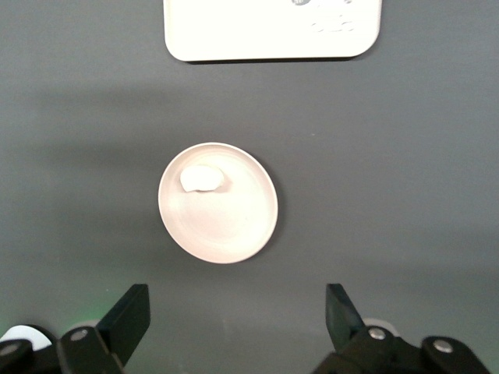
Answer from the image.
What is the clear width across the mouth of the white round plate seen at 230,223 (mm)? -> Approx. 185 mm
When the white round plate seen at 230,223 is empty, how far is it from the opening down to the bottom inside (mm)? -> Approx. 17 mm
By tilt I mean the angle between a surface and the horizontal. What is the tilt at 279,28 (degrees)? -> Approx. 0°
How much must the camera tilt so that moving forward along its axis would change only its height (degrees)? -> Approx. 16°
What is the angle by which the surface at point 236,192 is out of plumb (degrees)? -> Approx. 89°
